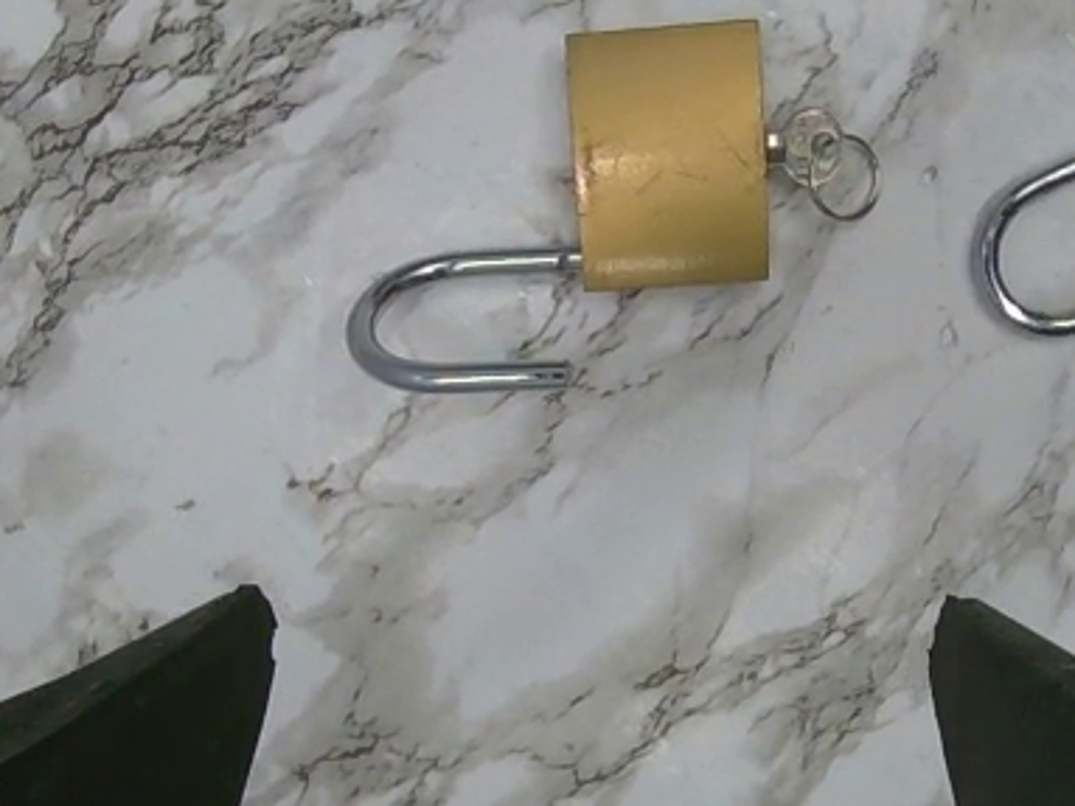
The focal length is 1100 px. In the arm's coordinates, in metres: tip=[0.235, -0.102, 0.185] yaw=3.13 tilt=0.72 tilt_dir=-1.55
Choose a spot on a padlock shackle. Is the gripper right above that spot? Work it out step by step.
Padlock shackle: at (419, 374)
Spot straight below the gripper: (643, 457)
Gap right in the image ≈ -0.064 m
Gap up in the image ≈ 0.024 m
Image right, in the arm's axes = (cos(yaw), sin(yaw)) = (cos(3.13), sin(3.13)) = (-1.000, 0.012)
Image up, in the arm's axes = (-sin(yaw), cos(yaw)) = (-0.012, -1.000)
Move = gap right * image right + gap up * image up = -0.064 * (-1.000, 0.012) + 0.024 * (-0.012, -1.000) = (0.064, -0.025) m
Target = tip + move = (0.235, -0.102) + (0.064, -0.025) = (0.299, -0.127) m
Distance to move = sqrt(0.064^2 + (-0.025)^2) = 0.069 m
Lined up (within 0.02 m)? 0.069 >= 0.02, so no
